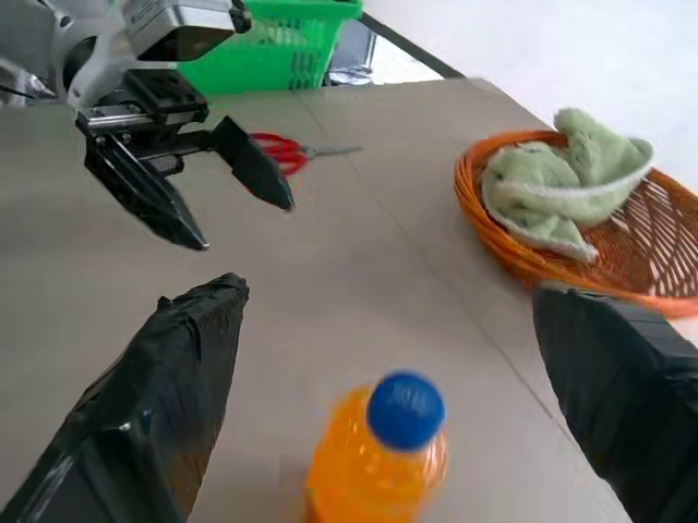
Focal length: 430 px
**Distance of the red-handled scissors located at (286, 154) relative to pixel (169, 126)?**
10.5 inches

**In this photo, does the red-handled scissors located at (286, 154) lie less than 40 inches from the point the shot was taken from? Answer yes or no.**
Yes

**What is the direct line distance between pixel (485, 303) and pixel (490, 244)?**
2.2 inches

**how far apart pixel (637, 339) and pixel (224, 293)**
3.0 inches

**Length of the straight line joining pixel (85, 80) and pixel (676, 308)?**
17.3 inches

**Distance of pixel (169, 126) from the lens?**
9.7 inches

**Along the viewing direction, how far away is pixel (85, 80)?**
9.4 inches

